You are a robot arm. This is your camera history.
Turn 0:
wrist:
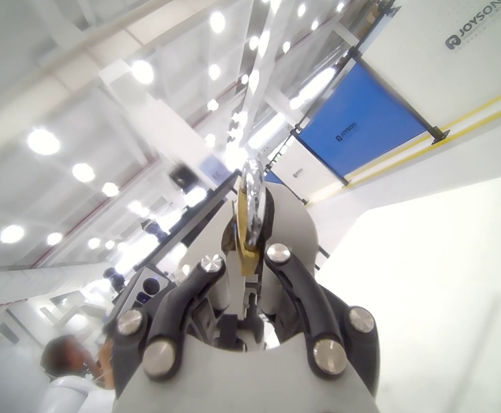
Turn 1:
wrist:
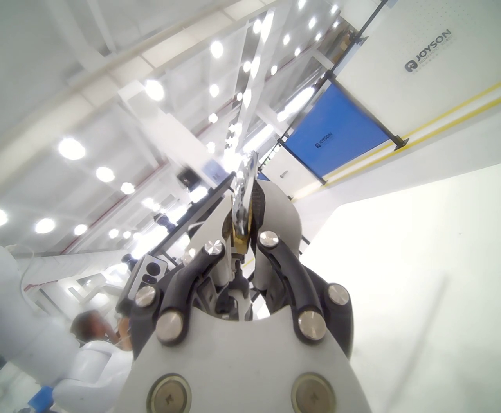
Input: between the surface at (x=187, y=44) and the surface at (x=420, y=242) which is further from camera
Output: The surface at (x=187, y=44)
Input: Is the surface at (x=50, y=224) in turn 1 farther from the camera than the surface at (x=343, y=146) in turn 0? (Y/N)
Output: Y
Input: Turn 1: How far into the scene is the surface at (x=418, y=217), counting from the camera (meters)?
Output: Roughly 0.4m
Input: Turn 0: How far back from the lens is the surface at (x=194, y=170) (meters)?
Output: Roughly 3.2m
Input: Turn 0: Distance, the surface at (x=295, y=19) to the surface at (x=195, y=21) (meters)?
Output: Roughly 3.1m
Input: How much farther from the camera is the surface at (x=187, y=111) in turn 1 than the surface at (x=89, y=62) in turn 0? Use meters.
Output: 2.0m
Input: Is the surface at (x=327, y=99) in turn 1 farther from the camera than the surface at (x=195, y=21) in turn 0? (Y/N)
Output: N
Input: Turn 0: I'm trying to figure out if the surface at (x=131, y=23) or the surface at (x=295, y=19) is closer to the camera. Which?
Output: The surface at (x=131, y=23)
